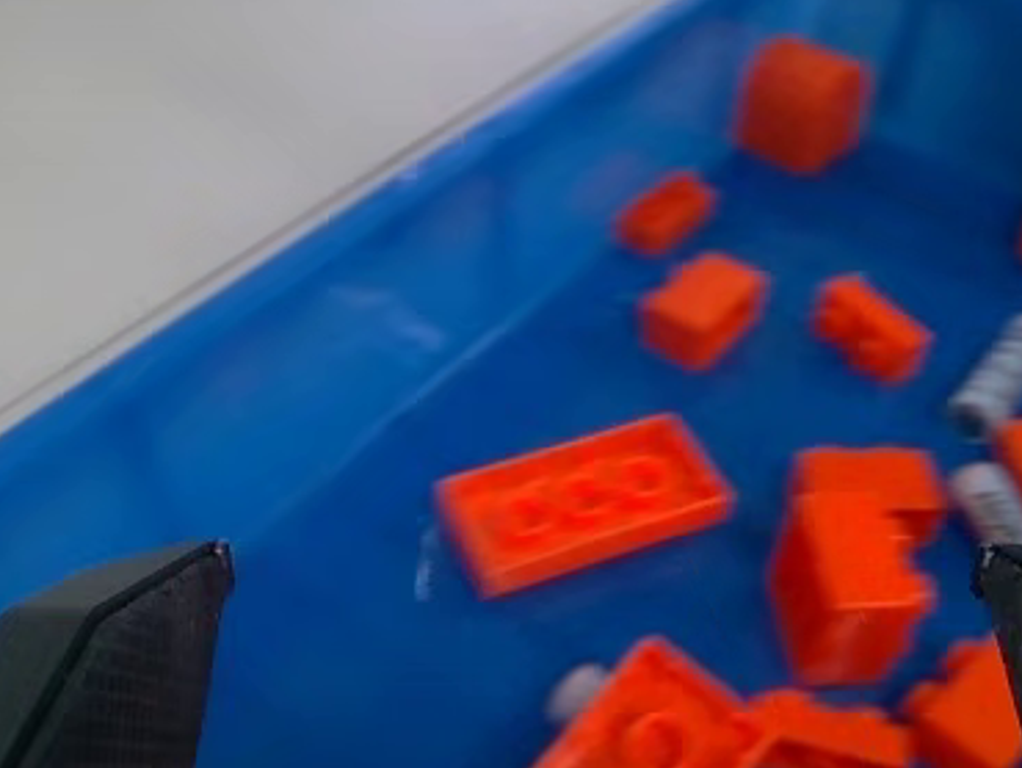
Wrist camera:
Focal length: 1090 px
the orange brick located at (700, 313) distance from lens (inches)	11.4
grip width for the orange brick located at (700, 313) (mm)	25
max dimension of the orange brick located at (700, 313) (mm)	36
